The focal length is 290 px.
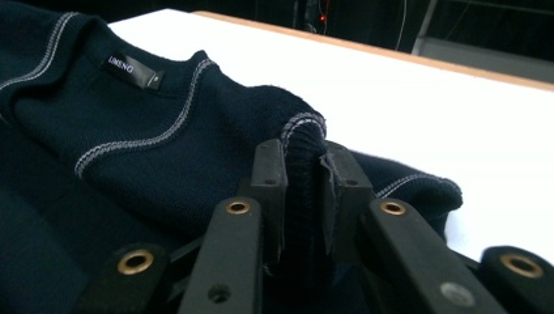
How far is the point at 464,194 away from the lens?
224mm

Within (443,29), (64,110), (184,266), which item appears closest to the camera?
(184,266)

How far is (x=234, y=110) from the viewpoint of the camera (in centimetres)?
19.9

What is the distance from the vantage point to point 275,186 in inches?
3.19

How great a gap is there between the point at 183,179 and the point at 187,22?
0.501 meters

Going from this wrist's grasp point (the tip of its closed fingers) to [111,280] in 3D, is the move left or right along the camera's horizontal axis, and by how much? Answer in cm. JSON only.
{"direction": "left", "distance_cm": 4.1}

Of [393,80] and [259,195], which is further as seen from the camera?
[393,80]

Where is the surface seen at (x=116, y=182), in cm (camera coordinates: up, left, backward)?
(-1.6, 10.2, -18.0)

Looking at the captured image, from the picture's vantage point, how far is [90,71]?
254 mm

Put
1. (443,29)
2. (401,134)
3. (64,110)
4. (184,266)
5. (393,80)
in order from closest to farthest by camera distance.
(184,266)
(64,110)
(401,134)
(393,80)
(443,29)

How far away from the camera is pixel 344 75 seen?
39.4cm

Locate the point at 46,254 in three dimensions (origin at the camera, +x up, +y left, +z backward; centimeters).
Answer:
(-6.0, 14.0, -17.2)

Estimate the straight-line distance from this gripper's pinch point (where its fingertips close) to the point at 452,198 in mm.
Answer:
117

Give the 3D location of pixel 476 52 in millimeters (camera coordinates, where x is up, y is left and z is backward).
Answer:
(517, -995, -1404)

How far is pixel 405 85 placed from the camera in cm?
37.4

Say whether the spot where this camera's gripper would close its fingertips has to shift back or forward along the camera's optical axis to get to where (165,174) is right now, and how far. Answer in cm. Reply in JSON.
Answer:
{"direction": "forward", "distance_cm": 7.2}

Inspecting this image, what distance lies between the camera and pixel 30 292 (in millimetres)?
150

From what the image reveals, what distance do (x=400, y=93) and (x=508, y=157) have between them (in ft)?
0.451

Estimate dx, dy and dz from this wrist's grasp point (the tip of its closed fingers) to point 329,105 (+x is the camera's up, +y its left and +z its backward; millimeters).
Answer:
(66, -53, -216)

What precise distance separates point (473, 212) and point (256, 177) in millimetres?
200

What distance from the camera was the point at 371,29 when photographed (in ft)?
5.230

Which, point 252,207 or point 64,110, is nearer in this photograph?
point 252,207

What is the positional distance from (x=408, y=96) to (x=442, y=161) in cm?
12.6

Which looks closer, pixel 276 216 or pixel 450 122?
pixel 276 216

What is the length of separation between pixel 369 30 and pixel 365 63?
135.3 cm

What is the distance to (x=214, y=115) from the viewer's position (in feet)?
0.697

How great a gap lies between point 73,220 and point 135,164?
0.183ft
